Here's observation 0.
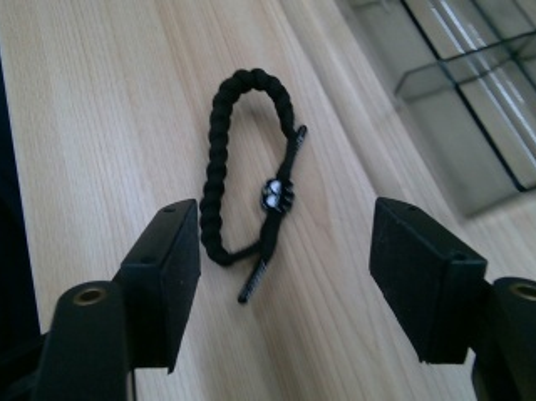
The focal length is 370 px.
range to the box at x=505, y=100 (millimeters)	178
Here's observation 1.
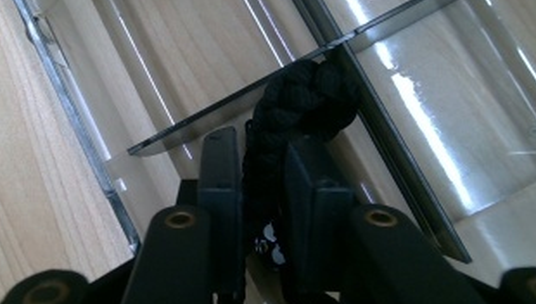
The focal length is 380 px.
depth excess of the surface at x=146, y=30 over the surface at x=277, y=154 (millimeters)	28
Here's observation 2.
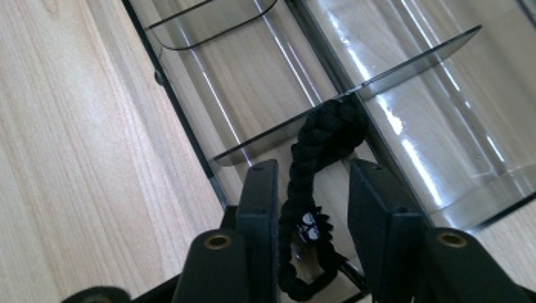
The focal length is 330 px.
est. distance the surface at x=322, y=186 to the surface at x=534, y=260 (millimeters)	102
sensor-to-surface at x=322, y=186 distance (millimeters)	150
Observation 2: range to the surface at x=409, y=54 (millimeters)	163
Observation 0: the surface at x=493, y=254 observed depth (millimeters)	155
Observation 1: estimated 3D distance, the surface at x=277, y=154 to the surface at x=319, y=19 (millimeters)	54
